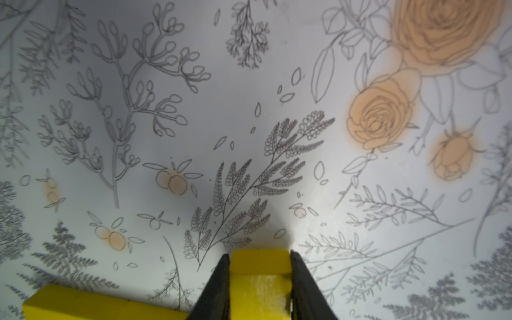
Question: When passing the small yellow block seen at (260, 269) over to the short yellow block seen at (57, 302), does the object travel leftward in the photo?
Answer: yes

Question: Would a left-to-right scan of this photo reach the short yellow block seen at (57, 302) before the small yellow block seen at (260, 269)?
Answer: yes

